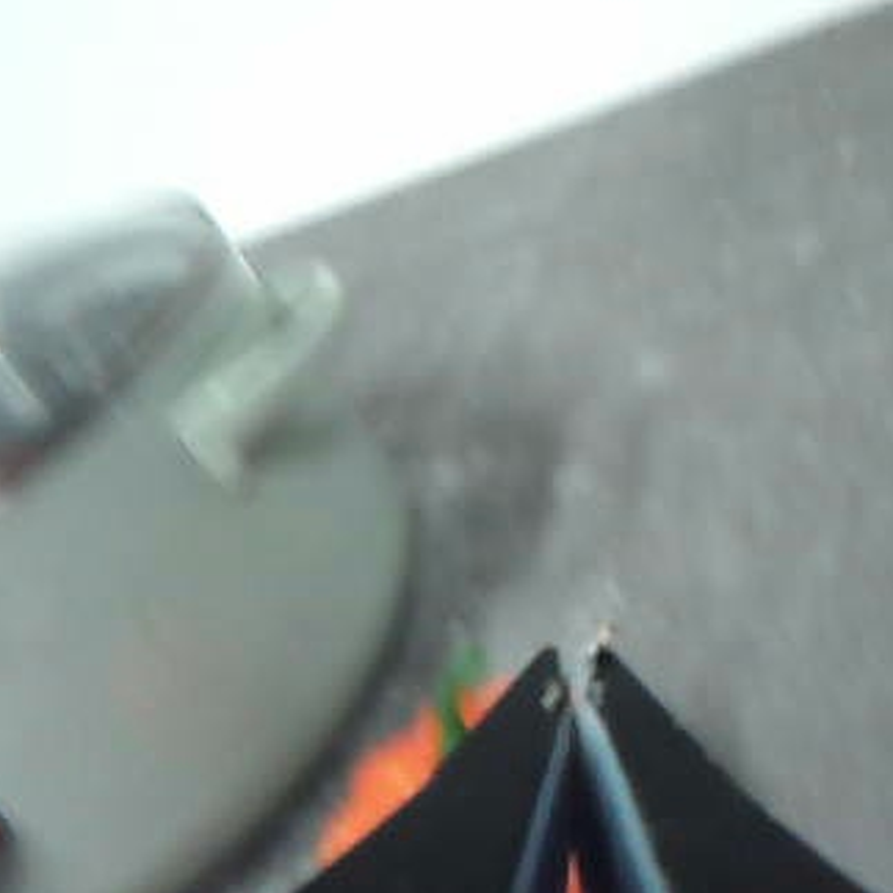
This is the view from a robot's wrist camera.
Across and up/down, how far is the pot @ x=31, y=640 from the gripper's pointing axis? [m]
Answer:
0.130m left / 0.081m down
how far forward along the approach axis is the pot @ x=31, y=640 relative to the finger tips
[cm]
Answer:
approx. 14.7cm
